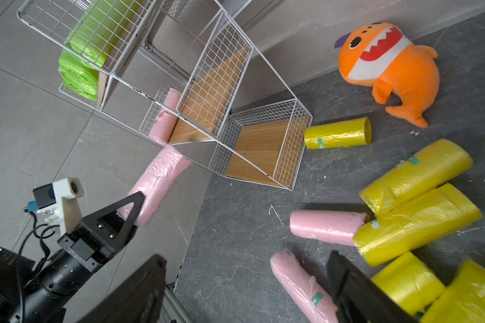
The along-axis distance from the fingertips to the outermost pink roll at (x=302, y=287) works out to 13.0cm.
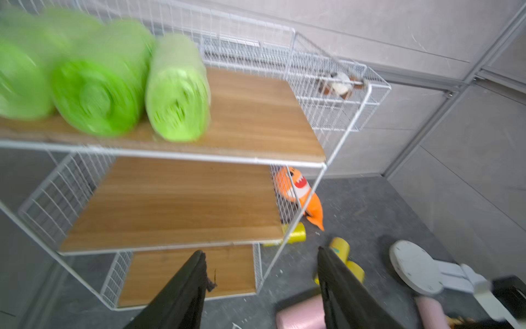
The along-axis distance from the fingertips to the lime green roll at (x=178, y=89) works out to 7.4cm.
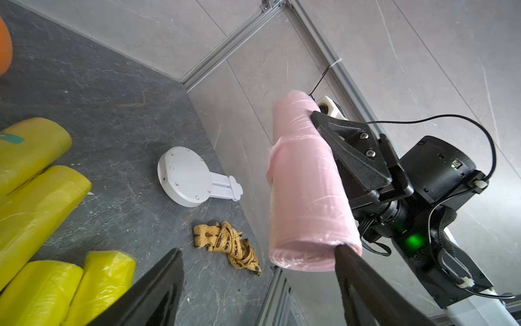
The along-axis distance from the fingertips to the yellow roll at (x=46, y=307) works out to 2.6cm.
